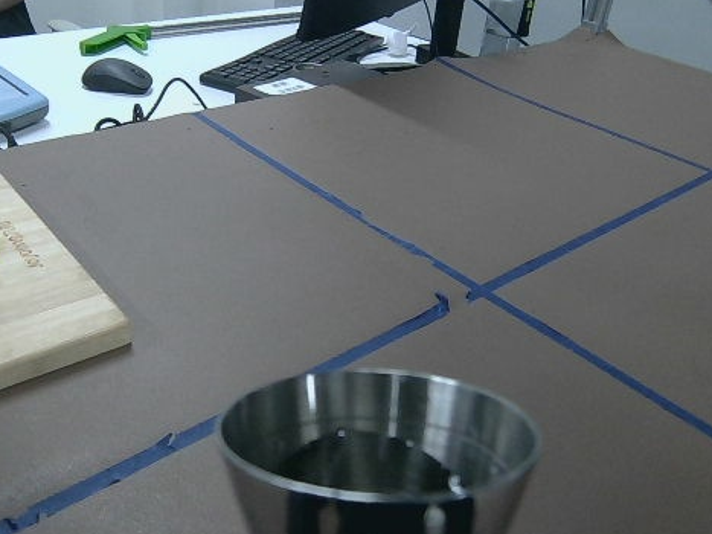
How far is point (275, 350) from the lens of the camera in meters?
0.443

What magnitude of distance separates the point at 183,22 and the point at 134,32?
142 millimetres

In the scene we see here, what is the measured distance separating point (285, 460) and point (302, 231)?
458 millimetres

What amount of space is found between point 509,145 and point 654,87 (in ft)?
1.237

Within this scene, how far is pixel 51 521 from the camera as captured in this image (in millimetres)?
318

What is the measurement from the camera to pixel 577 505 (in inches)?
14.52

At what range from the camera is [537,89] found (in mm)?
970

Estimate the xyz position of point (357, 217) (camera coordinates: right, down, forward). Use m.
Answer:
(0.001, -0.042, 0.606)

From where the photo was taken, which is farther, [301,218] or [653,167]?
[653,167]

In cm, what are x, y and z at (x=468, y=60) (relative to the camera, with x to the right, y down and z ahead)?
(16.3, -30.1, 105.3)

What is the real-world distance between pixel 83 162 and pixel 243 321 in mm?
275

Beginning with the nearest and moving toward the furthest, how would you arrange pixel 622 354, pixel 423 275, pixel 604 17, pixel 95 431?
1. pixel 95 431
2. pixel 622 354
3. pixel 423 275
4. pixel 604 17

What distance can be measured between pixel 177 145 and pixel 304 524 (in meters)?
0.635

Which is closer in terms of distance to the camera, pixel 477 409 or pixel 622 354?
pixel 477 409

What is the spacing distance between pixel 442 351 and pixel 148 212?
268 millimetres

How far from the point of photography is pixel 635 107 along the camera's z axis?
94.4cm

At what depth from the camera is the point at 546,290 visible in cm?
54.3

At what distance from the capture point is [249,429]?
11.8 cm

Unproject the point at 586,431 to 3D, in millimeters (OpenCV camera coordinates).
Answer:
(132, 95, 417)

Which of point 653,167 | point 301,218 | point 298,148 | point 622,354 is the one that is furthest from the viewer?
point 653,167

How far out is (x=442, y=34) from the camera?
109.4 centimetres

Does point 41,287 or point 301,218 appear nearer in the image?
point 41,287

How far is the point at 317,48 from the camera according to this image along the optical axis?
1.299m
